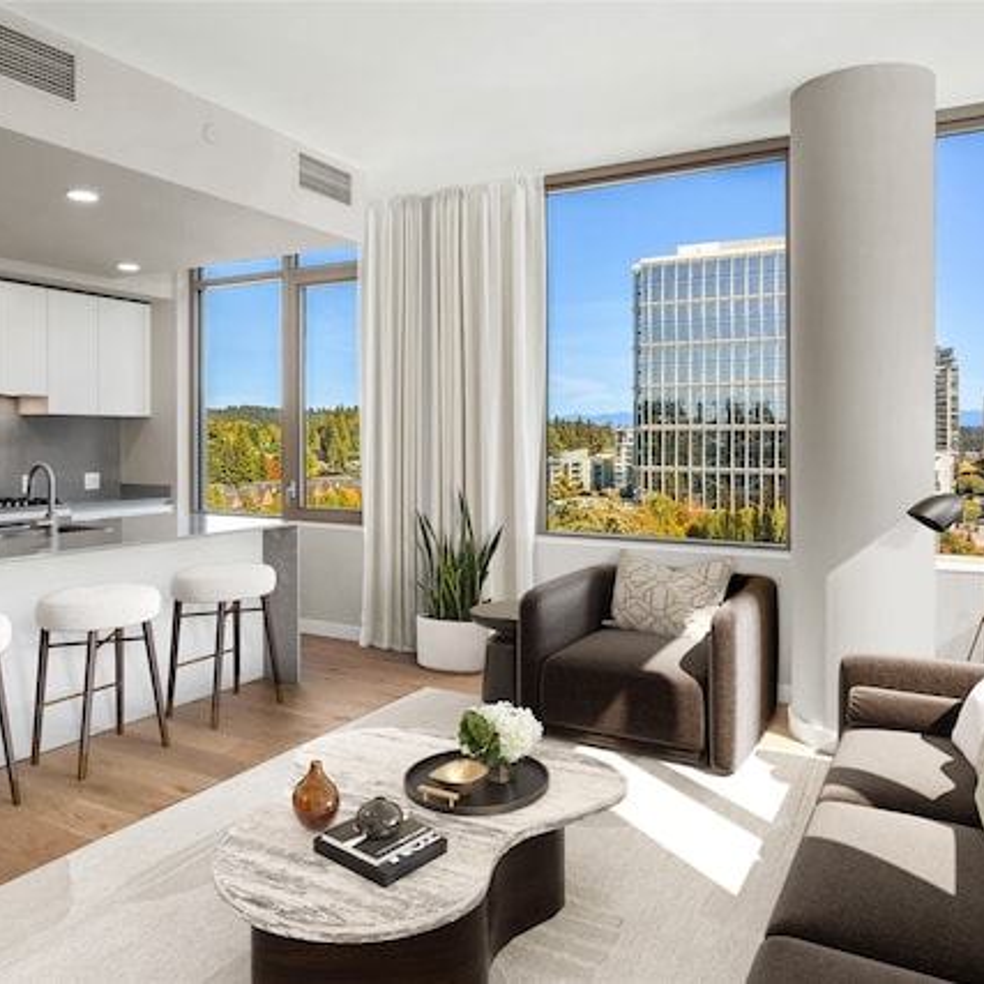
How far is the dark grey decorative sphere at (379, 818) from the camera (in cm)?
208.0
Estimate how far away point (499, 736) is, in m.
2.404
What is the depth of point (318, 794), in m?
2.189
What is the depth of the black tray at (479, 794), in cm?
237.9
